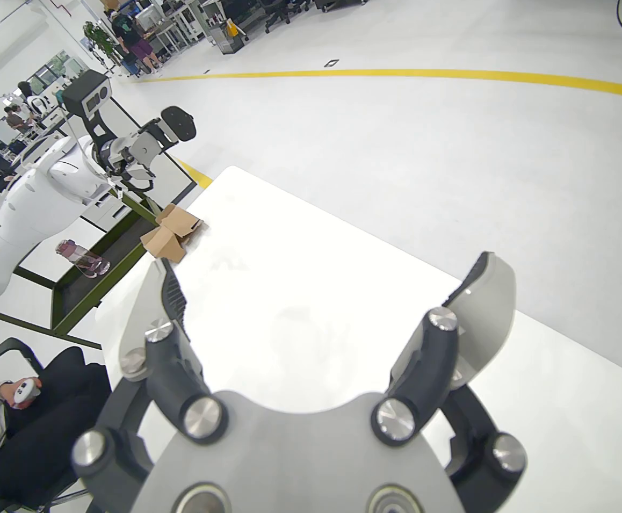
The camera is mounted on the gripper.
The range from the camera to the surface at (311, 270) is 49 cm.
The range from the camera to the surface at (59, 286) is 107 cm.
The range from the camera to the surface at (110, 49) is 413 cm.
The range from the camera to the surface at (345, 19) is 267 cm.
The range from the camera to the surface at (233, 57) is 340 cm.
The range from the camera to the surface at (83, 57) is 469 cm.
